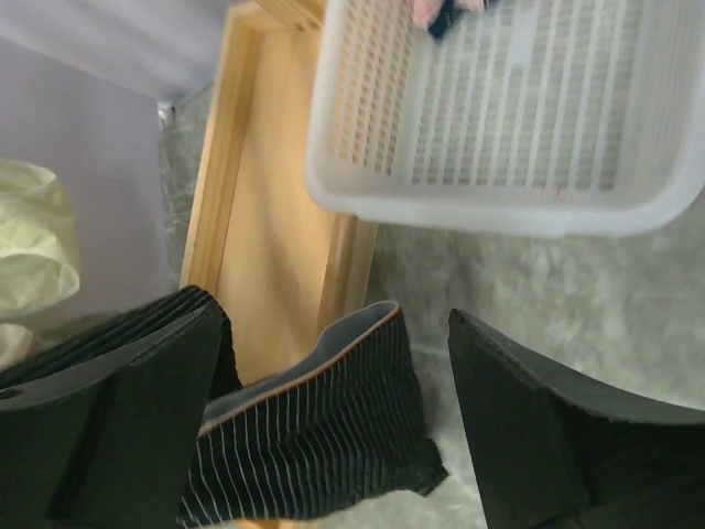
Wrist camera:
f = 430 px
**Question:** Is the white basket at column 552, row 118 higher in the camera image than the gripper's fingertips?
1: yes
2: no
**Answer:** 1

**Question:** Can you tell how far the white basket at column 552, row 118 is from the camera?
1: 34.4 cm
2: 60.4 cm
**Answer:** 1

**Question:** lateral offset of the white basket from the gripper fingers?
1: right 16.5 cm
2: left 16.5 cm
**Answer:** 1

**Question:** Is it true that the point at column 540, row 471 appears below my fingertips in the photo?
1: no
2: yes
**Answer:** 2

